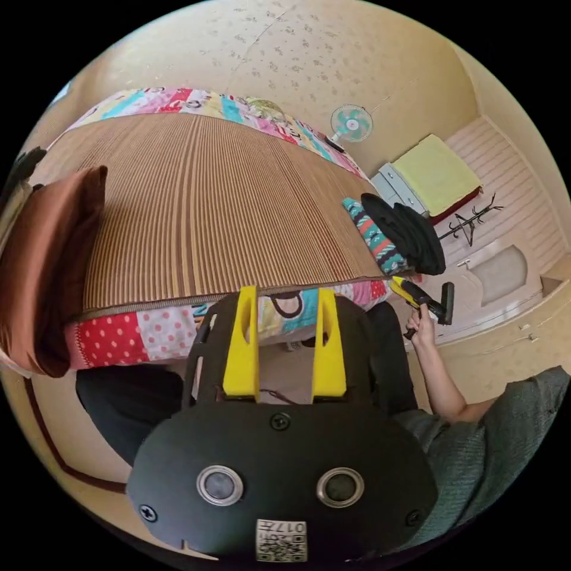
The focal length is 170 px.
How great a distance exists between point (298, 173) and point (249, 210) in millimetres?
396

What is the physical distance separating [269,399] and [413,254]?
1.025m

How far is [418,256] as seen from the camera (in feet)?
1.769

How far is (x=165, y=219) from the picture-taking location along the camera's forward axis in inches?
9.87

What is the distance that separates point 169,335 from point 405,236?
0.758 meters

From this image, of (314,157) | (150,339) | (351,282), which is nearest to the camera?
(150,339)

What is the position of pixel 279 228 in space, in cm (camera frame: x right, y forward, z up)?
(-2.1, 40.1, 15.9)

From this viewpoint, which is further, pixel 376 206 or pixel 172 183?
pixel 376 206

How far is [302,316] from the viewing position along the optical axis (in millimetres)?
355

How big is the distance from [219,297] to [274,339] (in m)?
0.160

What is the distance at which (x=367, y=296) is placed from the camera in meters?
0.522

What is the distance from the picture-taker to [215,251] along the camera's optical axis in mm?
287

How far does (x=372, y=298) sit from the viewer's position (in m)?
0.545

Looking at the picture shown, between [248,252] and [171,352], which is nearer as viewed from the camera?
[171,352]

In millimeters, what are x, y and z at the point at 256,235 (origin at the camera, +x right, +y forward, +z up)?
(-68, 354, 123)

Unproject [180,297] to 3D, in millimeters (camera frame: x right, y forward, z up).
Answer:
(-163, 226, -8)

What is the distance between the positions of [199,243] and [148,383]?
0.877ft

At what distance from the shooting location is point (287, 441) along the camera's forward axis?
0.041m

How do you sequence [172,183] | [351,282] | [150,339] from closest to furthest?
[150,339]
[172,183]
[351,282]

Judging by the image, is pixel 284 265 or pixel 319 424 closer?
pixel 319 424

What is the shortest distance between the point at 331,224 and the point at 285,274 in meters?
0.320

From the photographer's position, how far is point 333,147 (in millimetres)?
1210

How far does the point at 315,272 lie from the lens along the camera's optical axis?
40.7cm
